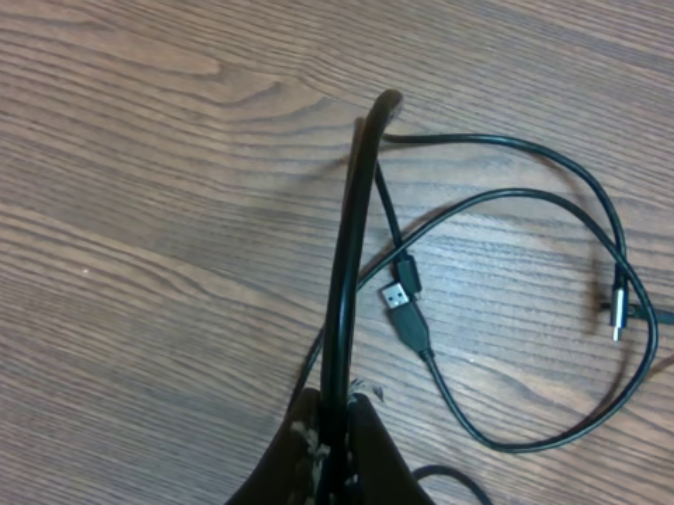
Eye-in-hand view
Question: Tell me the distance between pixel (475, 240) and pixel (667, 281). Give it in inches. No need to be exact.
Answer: approximately 5in

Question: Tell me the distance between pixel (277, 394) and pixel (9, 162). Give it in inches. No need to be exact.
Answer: approximately 8in

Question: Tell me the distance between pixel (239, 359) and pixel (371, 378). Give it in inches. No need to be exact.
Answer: approximately 3in

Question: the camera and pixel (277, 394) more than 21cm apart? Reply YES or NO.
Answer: YES

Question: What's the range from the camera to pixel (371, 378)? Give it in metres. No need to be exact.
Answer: approximately 0.26m

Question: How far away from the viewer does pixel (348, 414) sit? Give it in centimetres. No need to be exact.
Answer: approximately 8cm

